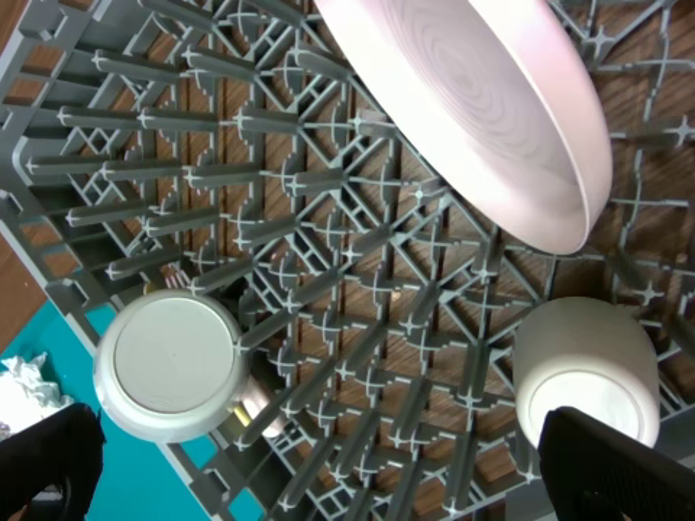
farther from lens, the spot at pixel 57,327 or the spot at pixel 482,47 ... The spot at pixel 57,327
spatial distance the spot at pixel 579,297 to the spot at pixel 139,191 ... 0.366 metres
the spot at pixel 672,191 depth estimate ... 0.289 metres
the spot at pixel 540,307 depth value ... 0.297 metres
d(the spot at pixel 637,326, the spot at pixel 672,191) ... 0.085 metres
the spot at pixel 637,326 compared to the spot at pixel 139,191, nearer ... The spot at pixel 637,326
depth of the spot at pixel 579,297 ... 0.291 metres
